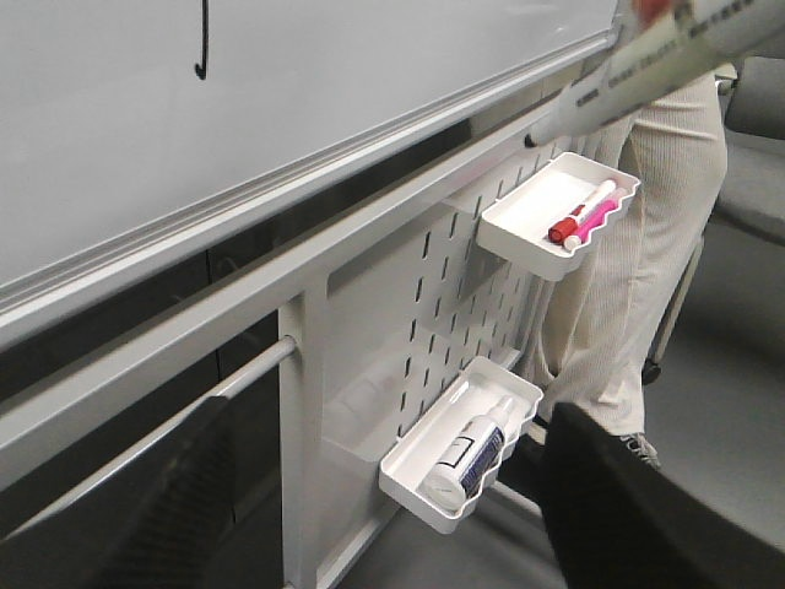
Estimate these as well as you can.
To center on the whiteboard at <308, 74>, the arm must translate left.
Seen from the wrist camera, the whiteboard at <308, 74> sits off the gripper axis vertically, at six centimetres up.
The along-axis distance from the fingertips to the whiteboard at <308, 74> works out to seventeen centimetres.
